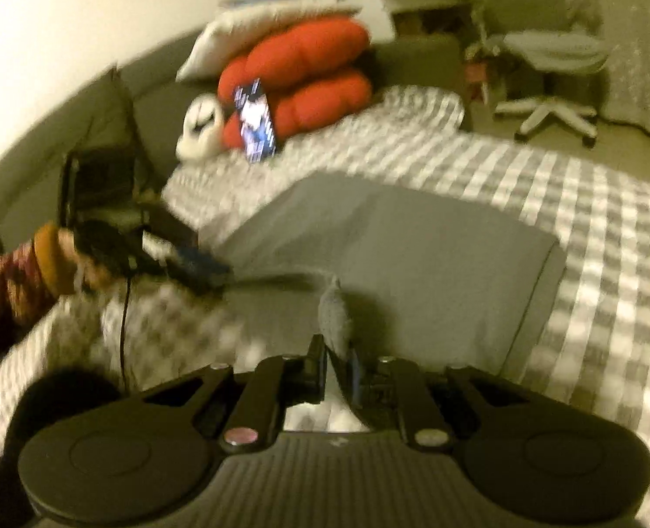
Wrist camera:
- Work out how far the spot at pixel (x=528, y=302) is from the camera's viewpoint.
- About 17.9 cm from the camera.
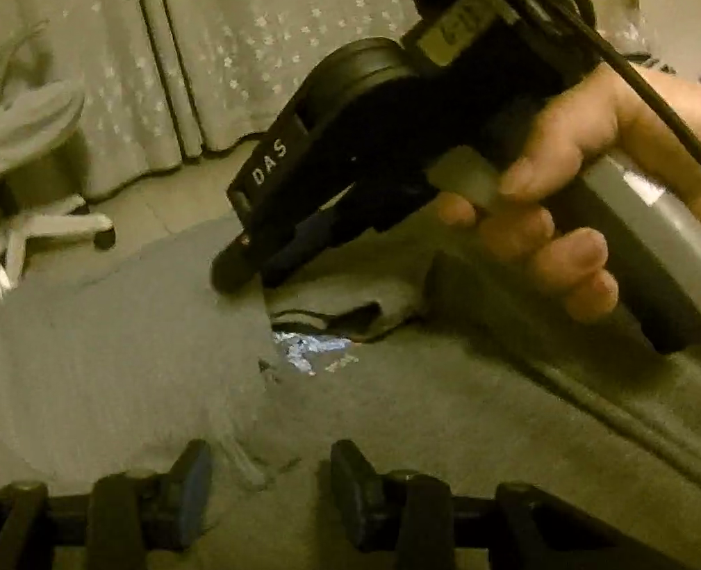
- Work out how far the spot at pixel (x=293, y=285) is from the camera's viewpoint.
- About 24.0 cm from the camera.
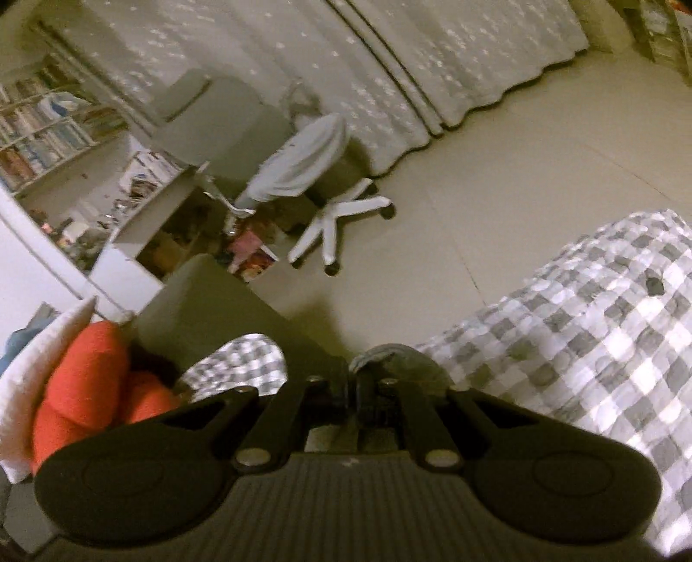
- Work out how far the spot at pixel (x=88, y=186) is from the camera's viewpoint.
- About 116.3 cm from the camera.
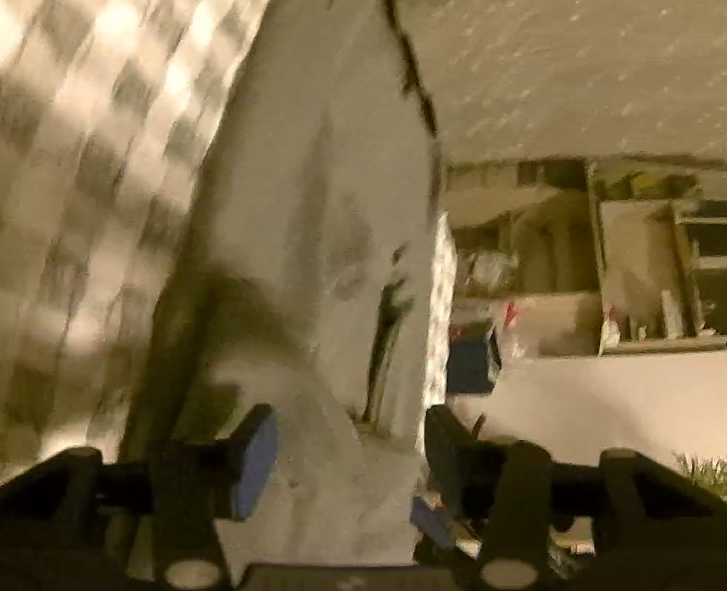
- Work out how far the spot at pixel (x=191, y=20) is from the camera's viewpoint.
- About 14.0 cm from the camera.
